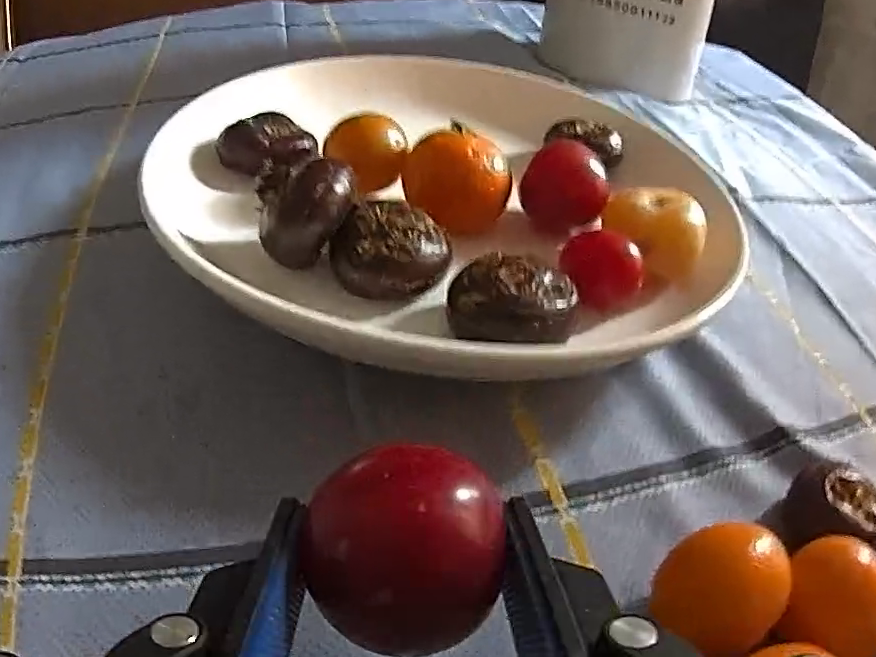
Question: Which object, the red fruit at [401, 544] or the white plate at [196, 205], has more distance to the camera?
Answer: the white plate

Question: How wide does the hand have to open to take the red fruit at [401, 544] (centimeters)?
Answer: 4 cm

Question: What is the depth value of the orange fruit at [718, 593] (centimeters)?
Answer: 12 cm

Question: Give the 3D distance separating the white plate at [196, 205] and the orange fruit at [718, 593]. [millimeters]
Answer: 229 mm

